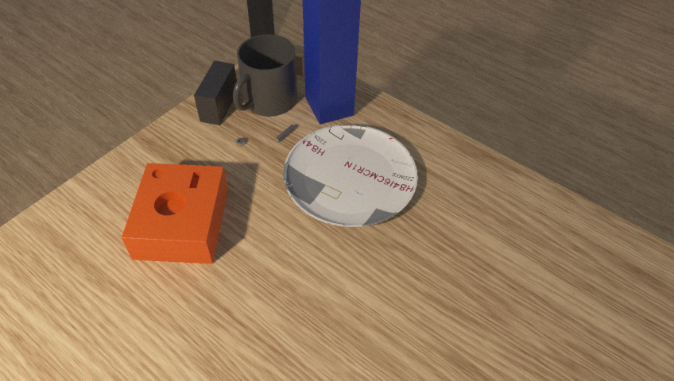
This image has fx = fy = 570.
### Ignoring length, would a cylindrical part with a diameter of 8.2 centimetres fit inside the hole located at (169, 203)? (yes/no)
No.

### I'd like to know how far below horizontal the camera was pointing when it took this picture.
~51°.

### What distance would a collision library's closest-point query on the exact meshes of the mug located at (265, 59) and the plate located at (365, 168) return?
~7.6 centimetres.

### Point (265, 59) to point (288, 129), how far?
~13.9 centimetres.

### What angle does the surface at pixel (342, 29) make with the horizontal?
~90°.

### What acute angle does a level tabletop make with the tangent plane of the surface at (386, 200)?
~7°.

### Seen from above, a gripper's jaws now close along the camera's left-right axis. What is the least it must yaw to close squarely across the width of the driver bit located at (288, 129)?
~37°.

